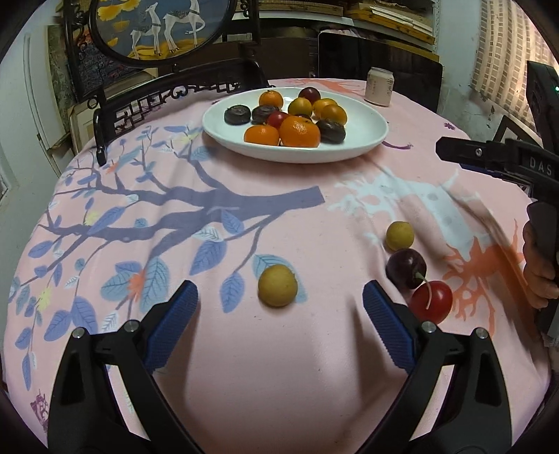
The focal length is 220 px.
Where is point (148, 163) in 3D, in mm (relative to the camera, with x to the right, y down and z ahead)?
(-178, -78, 244)

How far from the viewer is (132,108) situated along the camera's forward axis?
0.308 metres

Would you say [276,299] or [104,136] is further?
[104,136]

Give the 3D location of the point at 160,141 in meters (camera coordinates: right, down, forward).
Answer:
(-0.186, -0.125, 0.283)

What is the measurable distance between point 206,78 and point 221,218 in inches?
14.89

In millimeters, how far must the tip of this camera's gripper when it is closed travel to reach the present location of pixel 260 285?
13

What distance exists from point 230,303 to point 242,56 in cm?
50.1

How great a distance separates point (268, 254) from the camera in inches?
6.15

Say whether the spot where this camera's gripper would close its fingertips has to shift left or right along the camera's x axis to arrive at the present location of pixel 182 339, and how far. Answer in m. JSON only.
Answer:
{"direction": "left", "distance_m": 0.061}

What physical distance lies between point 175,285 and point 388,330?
0.436 feet

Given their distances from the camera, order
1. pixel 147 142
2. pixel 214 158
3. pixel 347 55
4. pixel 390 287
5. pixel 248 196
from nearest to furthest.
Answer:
pixel 390 287, pixel 248 196, pixel 214 158, pixel 147 142, pixel 347 55

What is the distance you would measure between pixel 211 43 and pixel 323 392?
0.550 m

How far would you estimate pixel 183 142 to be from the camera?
27.8cm

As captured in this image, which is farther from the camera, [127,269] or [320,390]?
[127,269]

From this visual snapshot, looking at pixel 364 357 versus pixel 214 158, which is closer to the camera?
pixel 364 357

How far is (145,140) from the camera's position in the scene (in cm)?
29.4

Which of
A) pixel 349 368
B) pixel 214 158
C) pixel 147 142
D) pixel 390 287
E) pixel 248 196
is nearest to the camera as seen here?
pixel 349 368

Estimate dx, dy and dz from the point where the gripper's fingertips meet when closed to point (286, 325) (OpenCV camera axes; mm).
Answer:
(5, 29, -9)

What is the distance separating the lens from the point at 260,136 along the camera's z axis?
21.3cm

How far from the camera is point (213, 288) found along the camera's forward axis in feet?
0.447

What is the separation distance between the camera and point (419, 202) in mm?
193

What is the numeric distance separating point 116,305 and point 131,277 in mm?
27

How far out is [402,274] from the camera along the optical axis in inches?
4.87

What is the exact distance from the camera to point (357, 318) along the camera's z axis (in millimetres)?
122

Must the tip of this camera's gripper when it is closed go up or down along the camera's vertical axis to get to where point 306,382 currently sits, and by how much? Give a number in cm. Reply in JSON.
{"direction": "down", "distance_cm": 5.7}

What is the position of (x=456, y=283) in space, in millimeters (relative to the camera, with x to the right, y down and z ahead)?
(148, 52, 129)

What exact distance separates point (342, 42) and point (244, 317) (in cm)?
274.8
